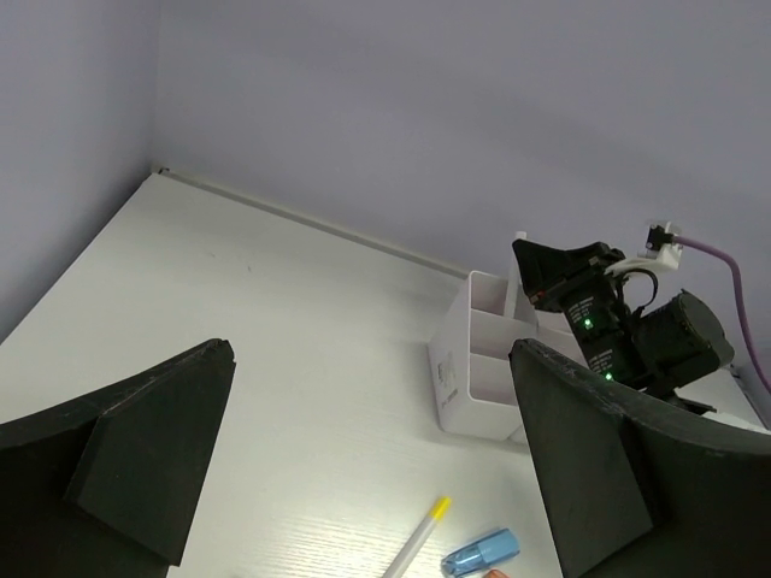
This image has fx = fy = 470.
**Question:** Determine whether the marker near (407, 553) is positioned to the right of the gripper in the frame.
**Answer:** Yep

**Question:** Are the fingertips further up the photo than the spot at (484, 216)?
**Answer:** Nope.

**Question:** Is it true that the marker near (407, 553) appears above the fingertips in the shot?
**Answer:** Nope.

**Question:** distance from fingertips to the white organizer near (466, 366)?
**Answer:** From the fingertips, the distance to the white organizer comes to 15.4 inches.

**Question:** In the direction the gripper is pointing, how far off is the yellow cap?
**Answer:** The gripper's remaining advance to be level with the yellow cap is 2.0 inches.

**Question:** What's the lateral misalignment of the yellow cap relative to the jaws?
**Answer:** The lateral move that lines the hand up with the yellow cap is 2.3 inches to the right.

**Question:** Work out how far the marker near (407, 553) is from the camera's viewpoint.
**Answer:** The camera's distance to the marker near (407, 553) comes out to 17.4 inches.

